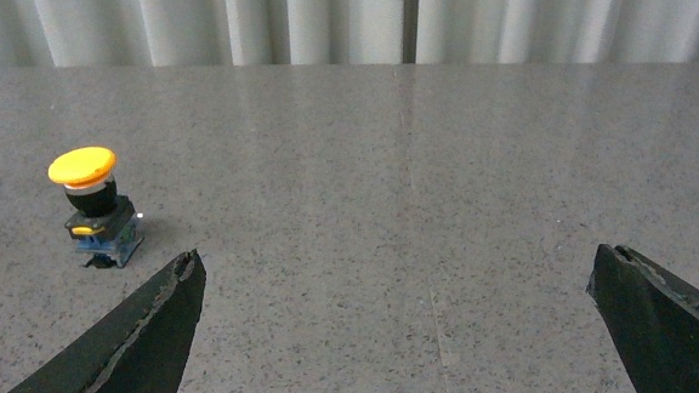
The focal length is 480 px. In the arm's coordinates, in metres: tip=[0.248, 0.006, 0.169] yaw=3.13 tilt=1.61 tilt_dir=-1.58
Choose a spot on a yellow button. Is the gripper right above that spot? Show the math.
Yellow button: pixel (94, 205)
Going straight down, the gripper lands: below the picture
Gap right in the picture ≈ -0.175 m
Gap up in the picture ≈ 0.183 m
Picture right, in the arm's axes = (cos(yaw), sin(yaw)) = (cos(3.13), sin(3.13)) = (-1.000, 0.012)
Picture up, in the arm's axes = (-sin(yaw), cos(yaw)) = (-0.012, -1.000)
Move = gap right × picture right + gap up × picture up = -0.175 × (-1.000, 0.012) + 0.183 × (-0.012, -1.000) = (0.173, -0.185) m
Target = tip + move = (0.248, 0.006) + (0.173, -0.185) = (0.421, -0.179) m
Length of the move = √(0.173² + (-0.185)²) = 0.253 m
Lined up (within 0.02 m)? 0.253 ≥ 0.02, so no
